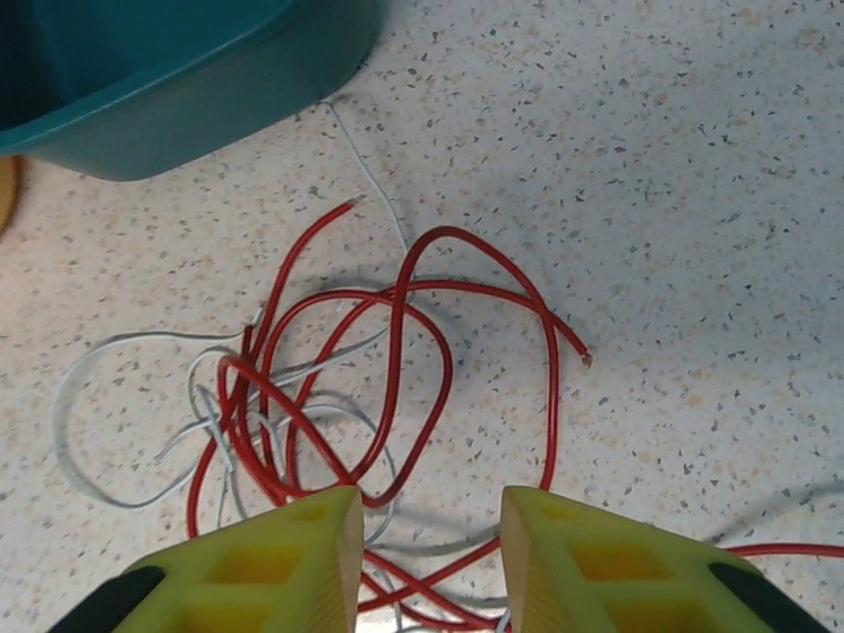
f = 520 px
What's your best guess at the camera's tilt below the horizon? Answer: 79°.
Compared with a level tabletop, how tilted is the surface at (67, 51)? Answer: 9°.
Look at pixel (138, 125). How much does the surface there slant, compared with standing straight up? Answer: 12°.
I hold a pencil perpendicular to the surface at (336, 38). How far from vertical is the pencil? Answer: 80°.
